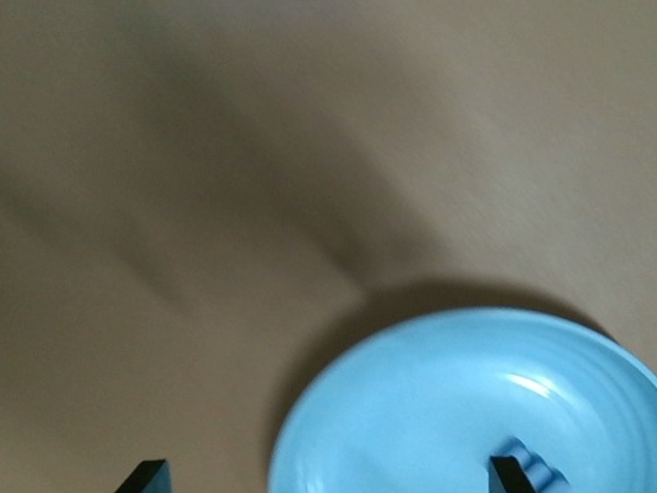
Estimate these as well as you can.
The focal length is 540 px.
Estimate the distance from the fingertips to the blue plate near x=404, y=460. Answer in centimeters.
It's 10.8 cm.
